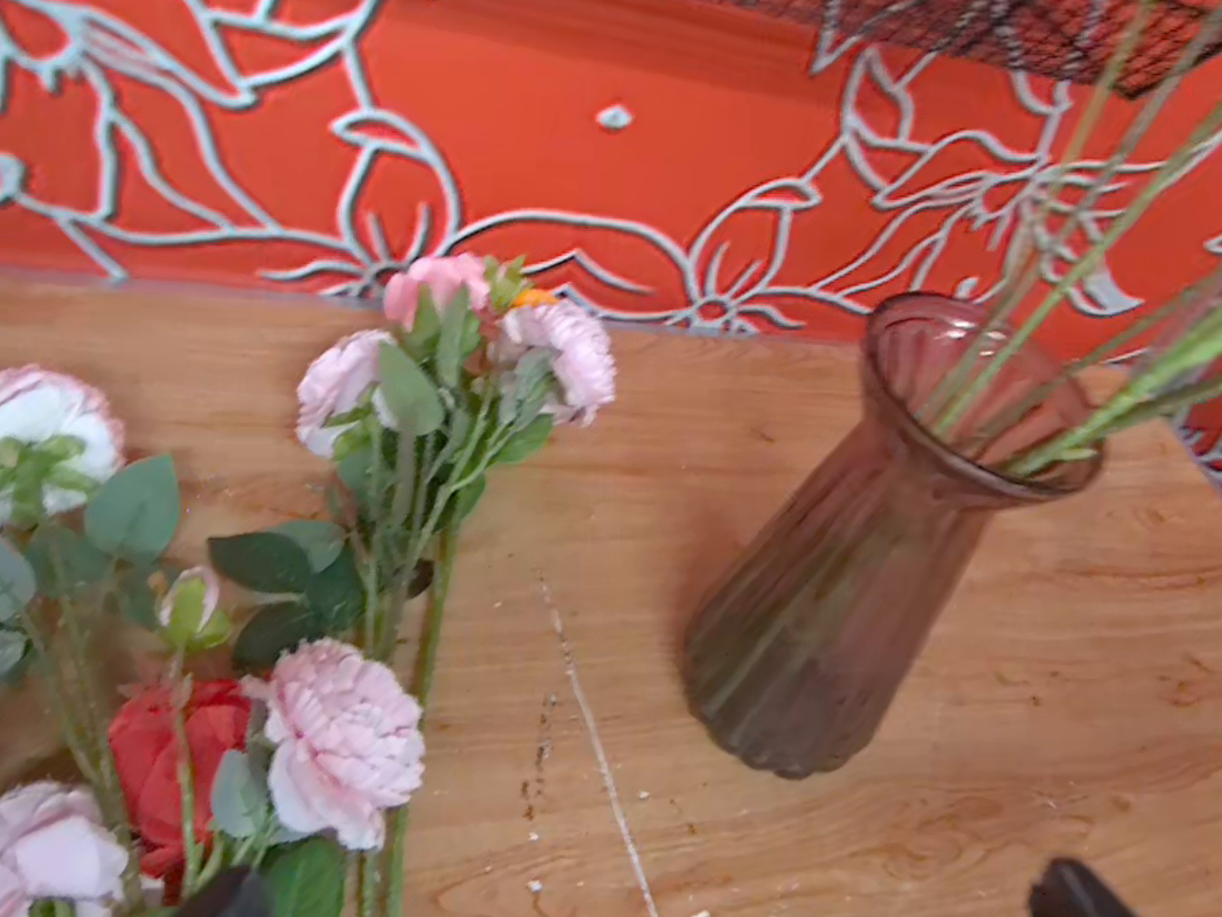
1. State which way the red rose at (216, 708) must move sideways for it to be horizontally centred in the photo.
right
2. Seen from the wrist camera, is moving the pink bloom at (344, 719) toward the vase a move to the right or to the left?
right
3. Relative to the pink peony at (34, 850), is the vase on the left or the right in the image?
right
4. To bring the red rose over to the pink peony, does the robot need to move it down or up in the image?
down
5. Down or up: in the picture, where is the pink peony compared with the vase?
down
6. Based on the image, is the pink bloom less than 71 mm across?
yes
